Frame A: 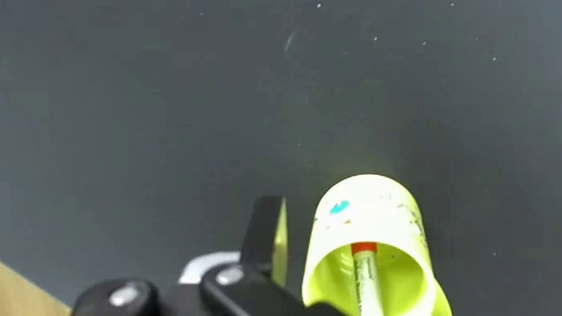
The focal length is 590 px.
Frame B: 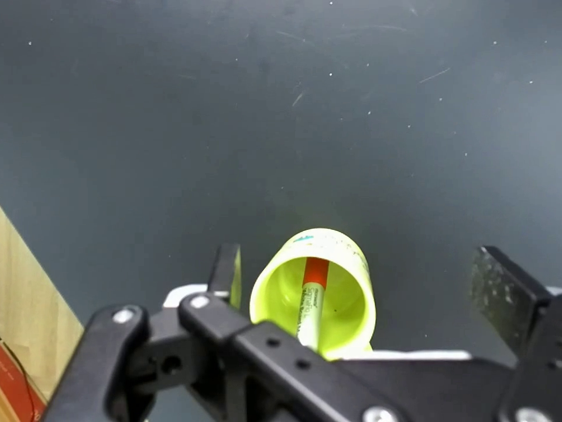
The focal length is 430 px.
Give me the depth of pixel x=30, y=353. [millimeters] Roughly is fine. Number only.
1320
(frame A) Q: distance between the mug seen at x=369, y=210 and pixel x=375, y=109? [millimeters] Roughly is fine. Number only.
80
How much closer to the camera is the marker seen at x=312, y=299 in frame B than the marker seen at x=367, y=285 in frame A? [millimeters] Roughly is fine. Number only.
81
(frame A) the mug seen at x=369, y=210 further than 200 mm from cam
yes
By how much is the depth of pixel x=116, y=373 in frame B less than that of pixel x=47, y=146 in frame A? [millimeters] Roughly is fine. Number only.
386
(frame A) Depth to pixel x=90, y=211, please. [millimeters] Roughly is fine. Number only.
493
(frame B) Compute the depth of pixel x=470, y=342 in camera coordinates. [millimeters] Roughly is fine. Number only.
372
